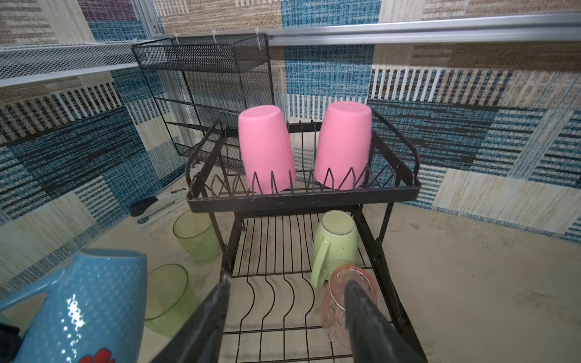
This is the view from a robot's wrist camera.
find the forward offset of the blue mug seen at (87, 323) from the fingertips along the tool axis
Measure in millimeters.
30mm.
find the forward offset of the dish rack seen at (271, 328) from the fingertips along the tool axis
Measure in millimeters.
137mm.
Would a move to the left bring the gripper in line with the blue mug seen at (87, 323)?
yep
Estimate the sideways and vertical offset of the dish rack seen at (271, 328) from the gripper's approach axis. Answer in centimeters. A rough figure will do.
The gripper should go 3cm to the left and 27cm down.
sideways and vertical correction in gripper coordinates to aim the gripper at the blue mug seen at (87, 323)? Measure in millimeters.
The sideways and vertical offset from the gripper's axis to the blue mug seen at (87, 323) is 153mm to the left and 73mm down.
